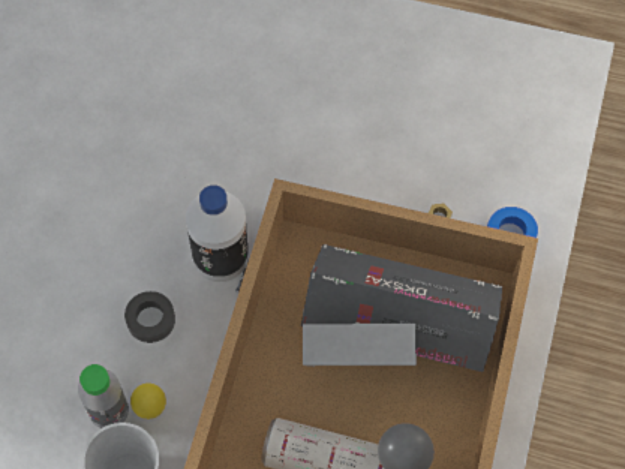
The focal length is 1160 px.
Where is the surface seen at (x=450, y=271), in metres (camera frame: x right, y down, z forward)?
(0.159, 0.044, 1.363)

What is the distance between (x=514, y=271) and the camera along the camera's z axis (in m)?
1.343

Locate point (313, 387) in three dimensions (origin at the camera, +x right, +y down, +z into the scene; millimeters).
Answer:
(2, 170, 1296)

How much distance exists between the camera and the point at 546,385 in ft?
7.170

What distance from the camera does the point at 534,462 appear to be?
6.955 feet

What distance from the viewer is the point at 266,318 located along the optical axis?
1.333 m

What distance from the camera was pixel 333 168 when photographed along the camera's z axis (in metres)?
1.426

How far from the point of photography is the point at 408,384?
130.0 cm

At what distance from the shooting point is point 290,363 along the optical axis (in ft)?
4.293

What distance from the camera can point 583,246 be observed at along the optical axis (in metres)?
2.316

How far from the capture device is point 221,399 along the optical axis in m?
1.231

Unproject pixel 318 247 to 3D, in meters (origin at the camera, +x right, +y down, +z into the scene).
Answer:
(0.007, 0.016, 1.374)
